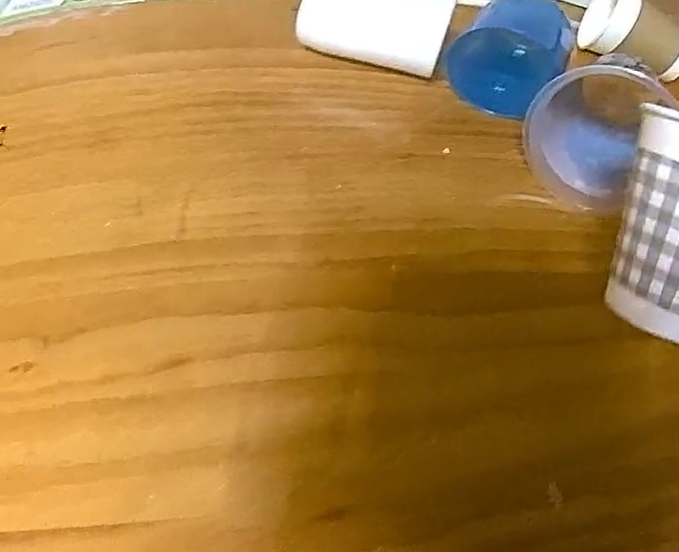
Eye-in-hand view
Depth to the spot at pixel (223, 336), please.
Maybe 24.1 cm.

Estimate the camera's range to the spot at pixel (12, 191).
I'd say 28.0 cm.

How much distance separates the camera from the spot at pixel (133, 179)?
28.9 cm, roughly.

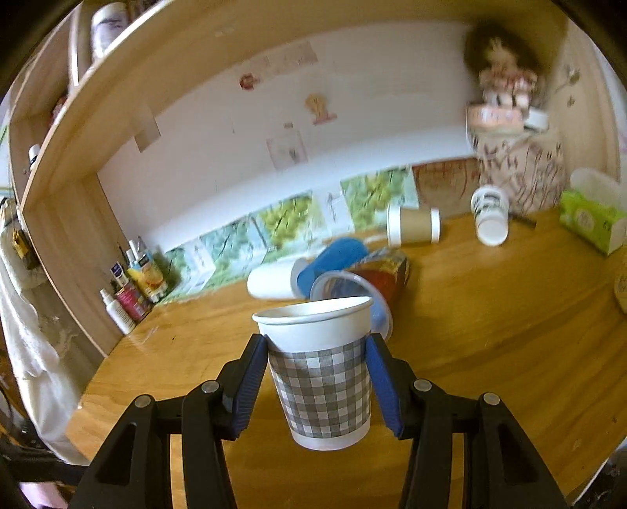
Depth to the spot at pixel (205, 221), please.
Maybe 52.5 cm.

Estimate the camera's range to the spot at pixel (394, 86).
I'd say 34.6 cm.

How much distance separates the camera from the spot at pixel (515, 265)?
24.5 cm, roughly.

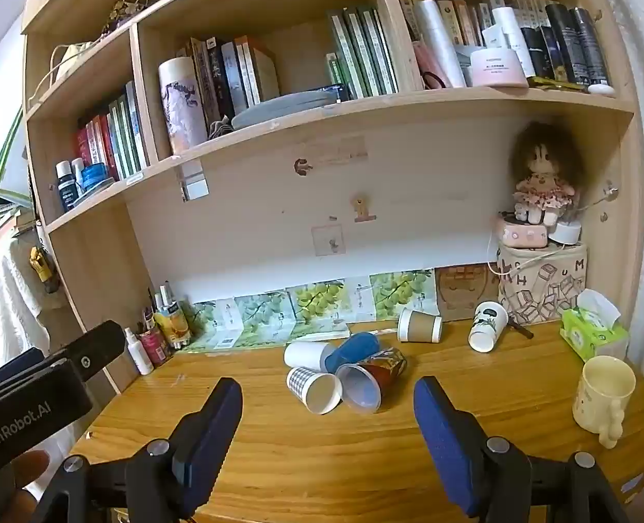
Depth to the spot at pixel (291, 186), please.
Maybe 70.9 cm.

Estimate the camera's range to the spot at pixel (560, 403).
I'd say 35.1 cm.

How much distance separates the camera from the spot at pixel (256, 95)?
50.6 cm, roughly.

